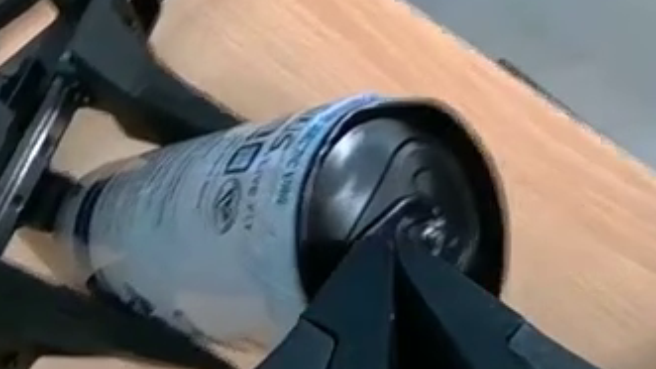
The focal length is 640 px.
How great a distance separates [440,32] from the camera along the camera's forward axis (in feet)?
0.959

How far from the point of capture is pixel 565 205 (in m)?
0.258

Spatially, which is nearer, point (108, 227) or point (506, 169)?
point (108, 227)

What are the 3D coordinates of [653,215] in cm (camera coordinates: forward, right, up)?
(25.3, 12.9, -1.2)

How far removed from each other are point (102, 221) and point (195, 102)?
0.148ft

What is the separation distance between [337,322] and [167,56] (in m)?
0.252

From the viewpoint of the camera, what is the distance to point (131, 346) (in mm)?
173

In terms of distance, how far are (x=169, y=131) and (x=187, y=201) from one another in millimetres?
64

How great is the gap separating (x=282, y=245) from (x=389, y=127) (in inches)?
1.26

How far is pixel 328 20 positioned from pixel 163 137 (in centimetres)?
11.9

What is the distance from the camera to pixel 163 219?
15.8 centimetres

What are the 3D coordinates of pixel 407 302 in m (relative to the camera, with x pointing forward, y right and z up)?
(0.088, 0.011, -0.016)

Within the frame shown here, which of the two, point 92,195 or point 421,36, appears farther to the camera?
point 421,36

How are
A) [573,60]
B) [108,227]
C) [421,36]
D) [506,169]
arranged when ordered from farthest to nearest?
[573,60] > [421,36] > [506,169] > [108,227]

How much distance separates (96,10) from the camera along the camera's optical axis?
0.196 meters

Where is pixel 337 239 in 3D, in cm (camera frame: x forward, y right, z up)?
(12.3, 0.2, -1.0)

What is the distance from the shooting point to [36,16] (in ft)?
1.643

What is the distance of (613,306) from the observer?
24.2cm

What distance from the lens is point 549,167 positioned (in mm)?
264

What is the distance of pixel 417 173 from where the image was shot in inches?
5.21

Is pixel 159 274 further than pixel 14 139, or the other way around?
pixel 14 139

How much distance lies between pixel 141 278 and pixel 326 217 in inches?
2.73

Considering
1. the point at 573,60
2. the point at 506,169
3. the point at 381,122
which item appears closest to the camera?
the point at 381,122
